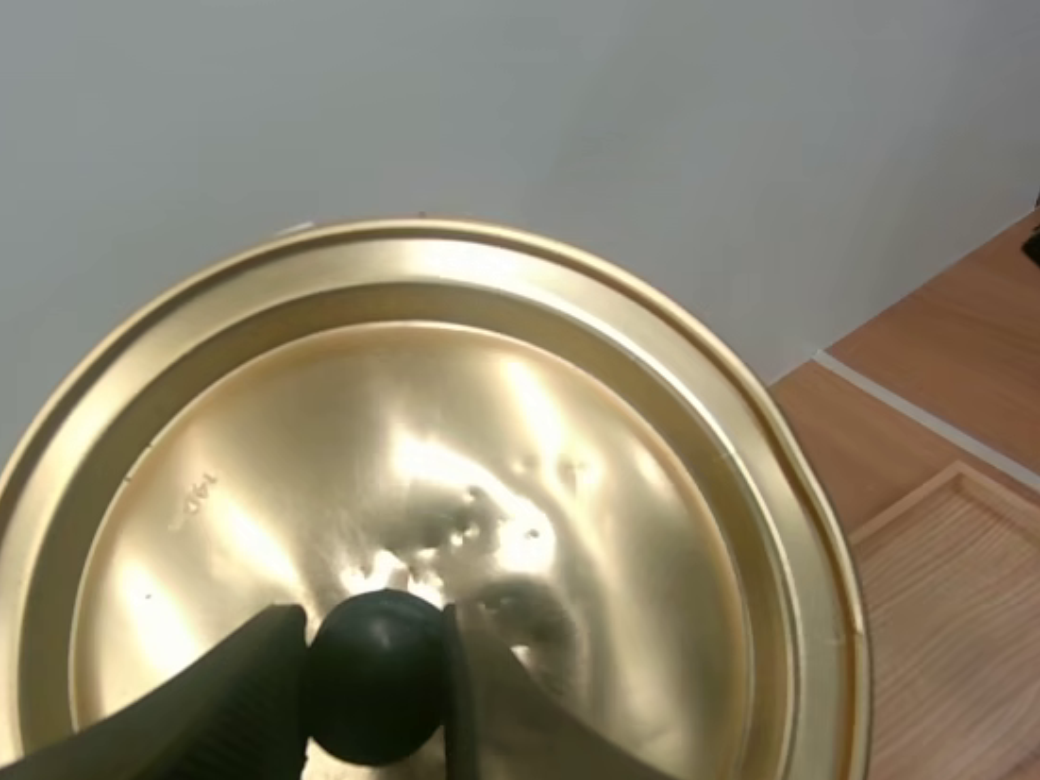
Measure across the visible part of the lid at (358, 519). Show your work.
Real size ≈ 16.0 cm
Edge pixels: (6, 468), (855, 591)
Size in the image = √((855 − 6)² + (591 − 468)²) = 858 px
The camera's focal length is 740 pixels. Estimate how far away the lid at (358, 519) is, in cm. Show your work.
Depth = focal length × real size / size in the image = 740 × 16.0 / 858 = 13.8 cm
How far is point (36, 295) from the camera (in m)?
0.31
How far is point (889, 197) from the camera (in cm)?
55.1
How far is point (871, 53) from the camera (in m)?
0.46
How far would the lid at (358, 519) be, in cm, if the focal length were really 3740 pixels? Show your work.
Depth = focal length × real size / size in the image = 3740 × 16.0 / 858 = 69.7 cm
